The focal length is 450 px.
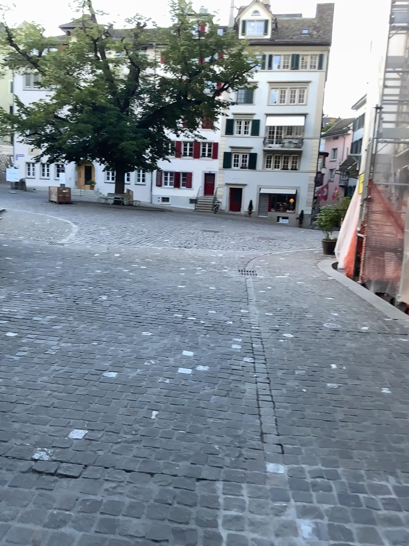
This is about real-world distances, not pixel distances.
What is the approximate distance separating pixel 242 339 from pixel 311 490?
2.28 m

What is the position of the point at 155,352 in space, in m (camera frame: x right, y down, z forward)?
(-0.41, 0.73, 3.87)

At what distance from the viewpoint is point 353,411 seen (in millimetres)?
2971

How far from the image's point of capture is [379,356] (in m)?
4.06

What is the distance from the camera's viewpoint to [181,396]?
306cm

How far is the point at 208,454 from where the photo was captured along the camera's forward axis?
2389 mm

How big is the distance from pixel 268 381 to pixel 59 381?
1517 millimetres

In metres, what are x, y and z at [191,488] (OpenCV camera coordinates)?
(-0.06, 1.03, 2.10)

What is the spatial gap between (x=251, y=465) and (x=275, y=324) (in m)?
2.70

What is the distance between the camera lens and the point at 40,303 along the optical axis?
4.98 metres

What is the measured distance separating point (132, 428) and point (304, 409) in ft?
3.78

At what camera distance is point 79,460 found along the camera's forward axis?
87.6 inches

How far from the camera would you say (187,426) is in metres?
2.66

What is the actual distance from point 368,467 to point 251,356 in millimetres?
1684

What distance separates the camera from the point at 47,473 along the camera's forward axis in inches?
83.3

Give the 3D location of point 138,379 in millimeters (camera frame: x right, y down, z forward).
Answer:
(-471, 813, 3266)

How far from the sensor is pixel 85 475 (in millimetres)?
2113
